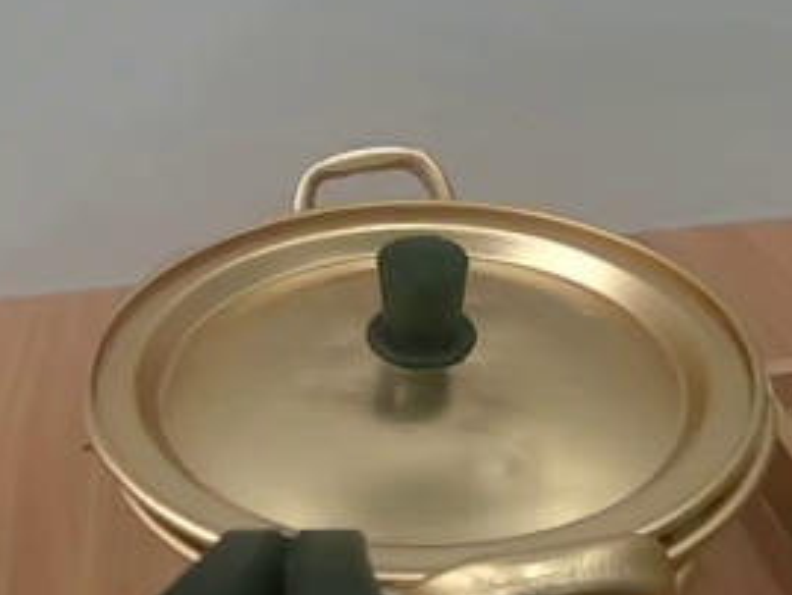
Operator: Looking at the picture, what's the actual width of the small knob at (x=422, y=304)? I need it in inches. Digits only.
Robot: 0.8
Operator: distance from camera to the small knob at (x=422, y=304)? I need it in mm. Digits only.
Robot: 280
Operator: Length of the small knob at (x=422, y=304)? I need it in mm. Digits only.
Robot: 33
